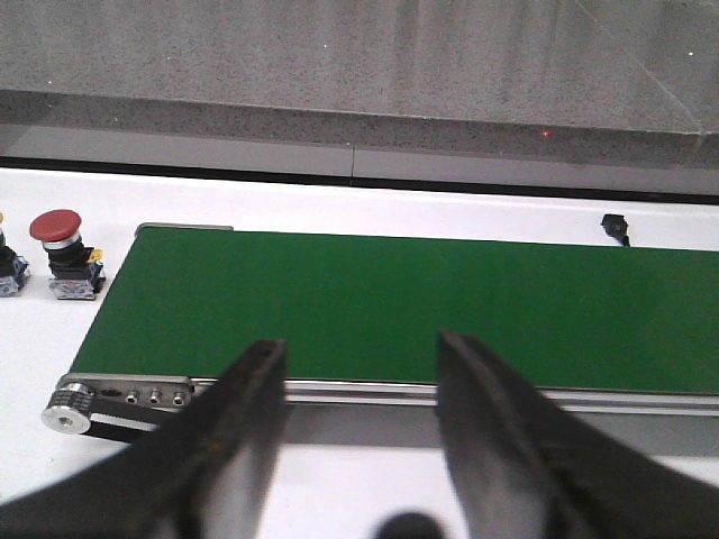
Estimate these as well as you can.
the green belt @ column 393, row 302 distance to camera (millimetres) ... 409
further back: the spot at pixel column 389, row 459 or the spot at pixel column 3, row 326 ... spot at pixel column 3, row 326
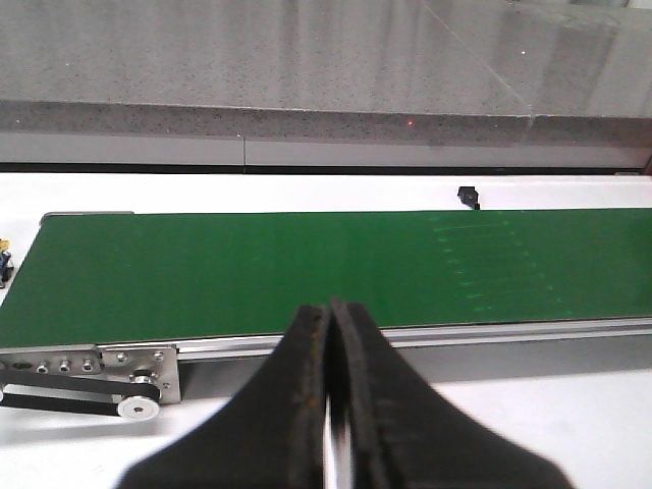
the black drive belt @ column 76, row 383 distance to camera (millimetres) ... 335
further back: the spot at pixel column 178, row 48 or the spot at pixel column 370, row 450 ... spot at pixel column 178, row 48
